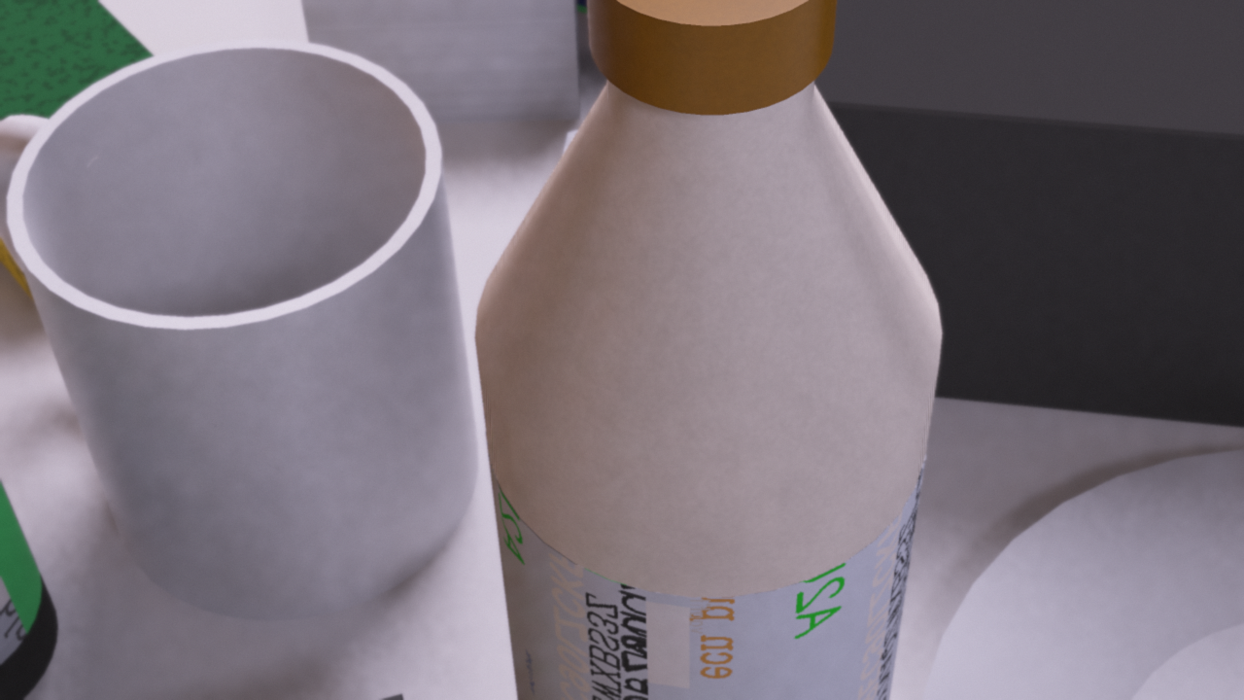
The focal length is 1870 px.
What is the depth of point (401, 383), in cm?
37.6
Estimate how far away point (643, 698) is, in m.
0.281
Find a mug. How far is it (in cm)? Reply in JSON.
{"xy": [281, 401], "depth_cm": 35.8}
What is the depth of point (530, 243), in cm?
25.1
